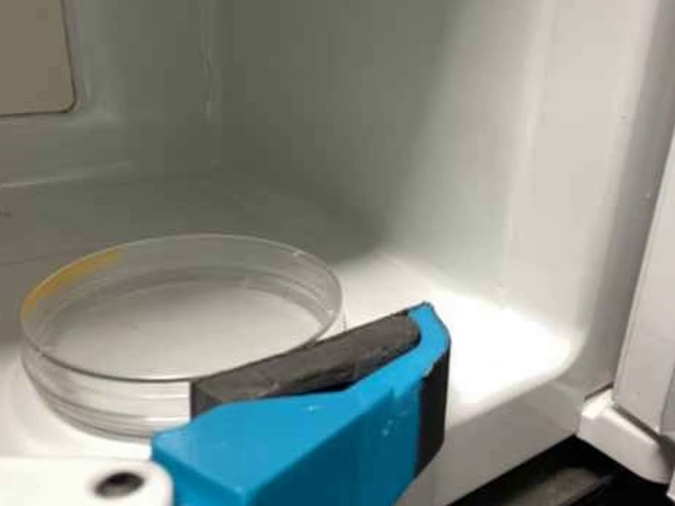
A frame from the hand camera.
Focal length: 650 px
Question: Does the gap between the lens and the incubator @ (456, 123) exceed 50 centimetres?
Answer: No.

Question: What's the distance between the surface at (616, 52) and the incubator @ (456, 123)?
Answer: 6.4 centimetres.

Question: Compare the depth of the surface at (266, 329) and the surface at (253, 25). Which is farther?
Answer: The surface at (253, 25).

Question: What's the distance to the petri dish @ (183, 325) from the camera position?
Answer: 22.3 centimetres.

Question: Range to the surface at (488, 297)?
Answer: 23.1 centimetres.

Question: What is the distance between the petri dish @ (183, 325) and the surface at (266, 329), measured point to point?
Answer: 2.8 centimetres.

